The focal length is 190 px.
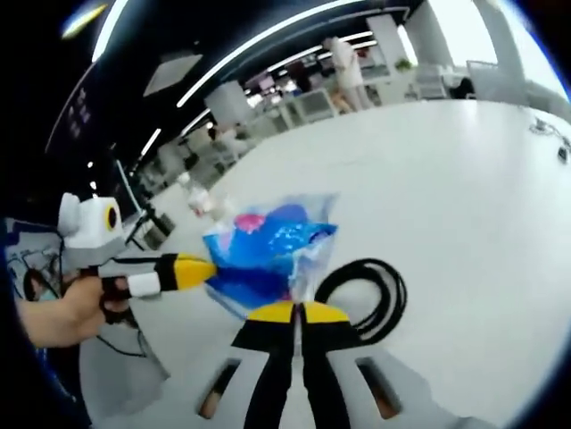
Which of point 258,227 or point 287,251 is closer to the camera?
point 287,251

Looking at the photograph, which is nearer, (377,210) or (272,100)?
(377,210)

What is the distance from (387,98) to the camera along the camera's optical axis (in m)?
2.26

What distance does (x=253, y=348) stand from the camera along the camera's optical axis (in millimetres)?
60

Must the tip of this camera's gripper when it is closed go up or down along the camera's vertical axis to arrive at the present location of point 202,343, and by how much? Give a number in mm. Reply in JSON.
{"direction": "down", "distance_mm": 143}

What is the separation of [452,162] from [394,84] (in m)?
2.89

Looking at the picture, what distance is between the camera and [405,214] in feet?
0.84

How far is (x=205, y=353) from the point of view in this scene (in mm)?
209

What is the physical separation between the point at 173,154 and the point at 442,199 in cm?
595.7

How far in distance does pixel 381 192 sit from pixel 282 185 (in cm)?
27.7

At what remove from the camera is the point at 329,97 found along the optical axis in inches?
77.08

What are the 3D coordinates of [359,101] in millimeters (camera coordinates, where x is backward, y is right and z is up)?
(-2039, 849, 1537)

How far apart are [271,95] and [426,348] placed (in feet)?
13.03

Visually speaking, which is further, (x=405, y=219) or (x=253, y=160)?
(x=253, y=160)

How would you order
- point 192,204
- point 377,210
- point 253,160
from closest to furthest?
1. point 377,210
2. point 192,204
3. point 253,160

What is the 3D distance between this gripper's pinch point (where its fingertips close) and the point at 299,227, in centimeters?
7.0

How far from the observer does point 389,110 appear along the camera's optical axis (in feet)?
2.25

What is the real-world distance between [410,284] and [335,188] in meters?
0.26

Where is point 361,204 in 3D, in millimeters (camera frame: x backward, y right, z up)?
(-319, 119, 25)

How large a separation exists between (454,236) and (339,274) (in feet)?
0.56

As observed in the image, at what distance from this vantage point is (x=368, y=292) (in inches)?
7.81

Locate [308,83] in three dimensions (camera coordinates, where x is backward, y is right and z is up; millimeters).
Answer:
(-2034, 180, 1780)

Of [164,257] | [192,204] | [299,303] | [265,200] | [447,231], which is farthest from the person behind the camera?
[265,200]

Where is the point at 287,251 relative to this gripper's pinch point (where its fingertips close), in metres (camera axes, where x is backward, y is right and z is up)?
(-0.037, -0.017, 0.026)

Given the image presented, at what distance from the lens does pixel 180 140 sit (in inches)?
175.87

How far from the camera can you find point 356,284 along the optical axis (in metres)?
0.21

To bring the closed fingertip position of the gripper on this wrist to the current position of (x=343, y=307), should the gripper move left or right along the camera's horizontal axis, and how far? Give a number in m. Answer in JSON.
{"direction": "right", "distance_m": 0.046}
